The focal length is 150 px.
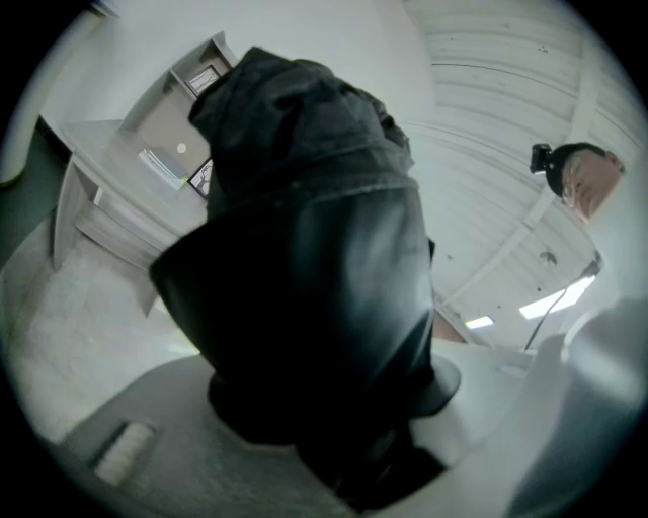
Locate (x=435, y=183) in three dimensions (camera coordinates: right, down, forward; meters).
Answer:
(1.513, -1.055, 1.791)

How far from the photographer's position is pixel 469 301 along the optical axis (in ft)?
8.331

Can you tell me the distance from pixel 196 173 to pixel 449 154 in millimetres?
2352

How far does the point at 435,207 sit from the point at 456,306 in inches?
106.81

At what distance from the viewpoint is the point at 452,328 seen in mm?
3396

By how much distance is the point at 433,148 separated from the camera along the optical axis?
4.667 ft

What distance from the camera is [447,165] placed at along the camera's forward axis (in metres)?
1.432

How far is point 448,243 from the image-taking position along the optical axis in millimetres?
2323

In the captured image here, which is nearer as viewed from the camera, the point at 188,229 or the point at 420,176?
the point at 188,229

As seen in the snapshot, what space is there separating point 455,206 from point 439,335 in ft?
11.949

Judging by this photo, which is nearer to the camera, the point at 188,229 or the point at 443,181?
the point at 188,229

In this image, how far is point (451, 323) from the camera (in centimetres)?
339.9

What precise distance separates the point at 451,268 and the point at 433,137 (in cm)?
243.9

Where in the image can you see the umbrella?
(314, 272)

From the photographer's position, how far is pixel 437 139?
128.1 cm

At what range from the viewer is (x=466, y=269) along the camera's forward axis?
2209 millimetres

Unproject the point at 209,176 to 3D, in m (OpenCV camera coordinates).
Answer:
(-0.676, -0.457, 0.668)
